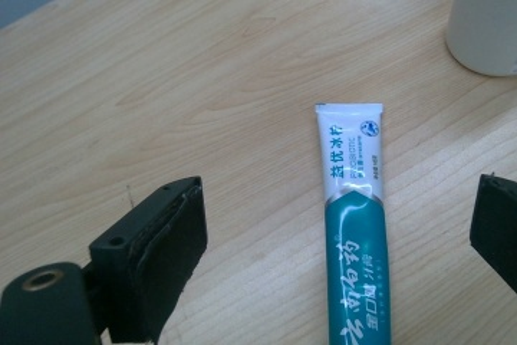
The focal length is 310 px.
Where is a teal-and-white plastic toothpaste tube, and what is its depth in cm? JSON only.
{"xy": [349, 121], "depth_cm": 20.6}
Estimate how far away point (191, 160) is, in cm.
23.5
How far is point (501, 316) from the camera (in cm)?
16.4
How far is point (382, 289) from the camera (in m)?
0.163
